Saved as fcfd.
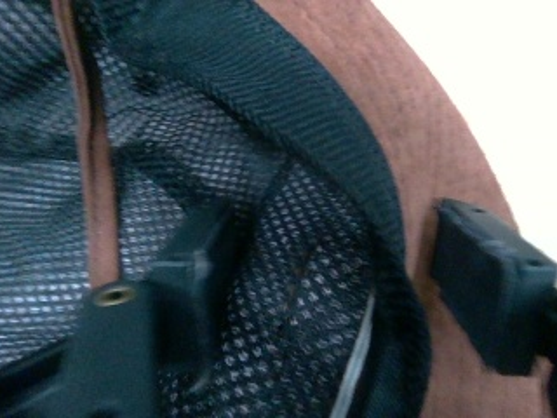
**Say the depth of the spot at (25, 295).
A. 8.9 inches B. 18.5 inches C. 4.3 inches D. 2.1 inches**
C

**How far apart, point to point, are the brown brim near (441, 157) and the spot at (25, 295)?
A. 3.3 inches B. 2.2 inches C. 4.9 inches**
C

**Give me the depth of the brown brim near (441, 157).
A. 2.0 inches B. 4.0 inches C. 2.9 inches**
B

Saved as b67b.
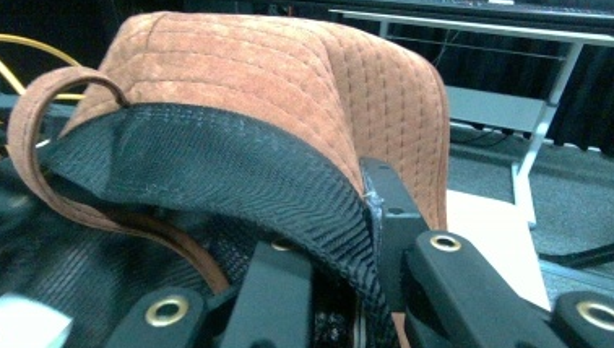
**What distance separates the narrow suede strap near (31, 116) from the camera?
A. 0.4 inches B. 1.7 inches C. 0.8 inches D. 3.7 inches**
D

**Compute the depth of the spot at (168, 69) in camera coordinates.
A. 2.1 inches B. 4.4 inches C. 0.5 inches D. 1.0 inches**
B

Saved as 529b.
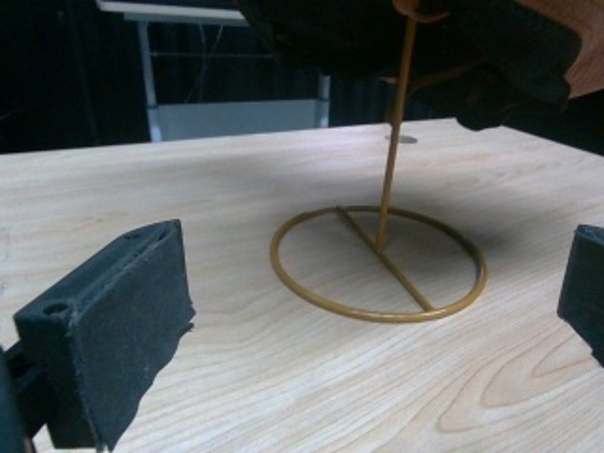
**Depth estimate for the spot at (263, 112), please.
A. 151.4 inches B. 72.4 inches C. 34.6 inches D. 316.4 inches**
B

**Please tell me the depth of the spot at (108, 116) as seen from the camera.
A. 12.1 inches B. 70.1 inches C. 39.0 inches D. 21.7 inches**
B

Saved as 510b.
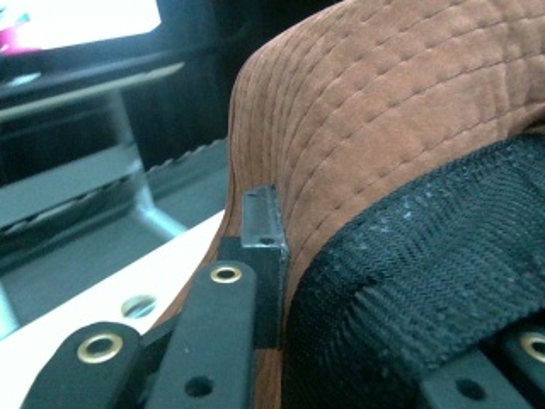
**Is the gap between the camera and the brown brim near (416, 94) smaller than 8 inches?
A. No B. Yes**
B

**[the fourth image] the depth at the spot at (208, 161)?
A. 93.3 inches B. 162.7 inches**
A

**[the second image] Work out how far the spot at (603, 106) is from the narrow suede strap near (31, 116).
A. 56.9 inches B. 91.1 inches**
B

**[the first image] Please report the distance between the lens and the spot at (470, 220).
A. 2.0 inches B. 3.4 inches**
B

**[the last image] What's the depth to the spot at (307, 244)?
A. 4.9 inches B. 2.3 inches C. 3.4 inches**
C

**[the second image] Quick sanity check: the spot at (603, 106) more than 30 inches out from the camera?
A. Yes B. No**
A

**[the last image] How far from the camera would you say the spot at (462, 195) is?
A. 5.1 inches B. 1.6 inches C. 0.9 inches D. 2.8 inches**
D

